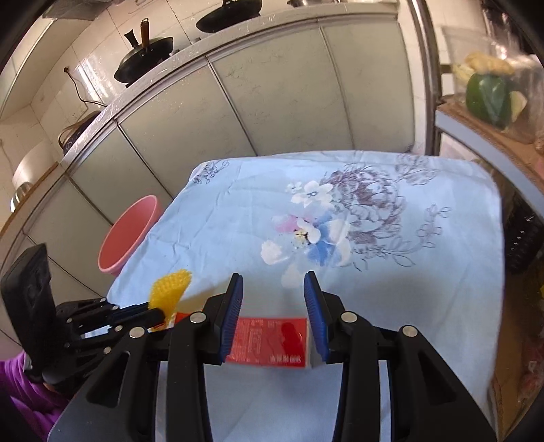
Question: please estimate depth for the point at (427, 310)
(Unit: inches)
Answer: ~4.9 inches

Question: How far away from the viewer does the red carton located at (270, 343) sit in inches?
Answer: ~5.7 inches

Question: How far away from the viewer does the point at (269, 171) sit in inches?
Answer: ~12.6 inches

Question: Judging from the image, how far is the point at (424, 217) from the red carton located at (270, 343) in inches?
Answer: ~7.5 inches

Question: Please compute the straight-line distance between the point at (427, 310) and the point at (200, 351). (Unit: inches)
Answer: ~6.5 inches

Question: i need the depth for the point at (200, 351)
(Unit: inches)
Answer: ~2.5 inches

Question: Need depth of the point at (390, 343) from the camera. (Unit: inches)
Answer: ~2.4 inches

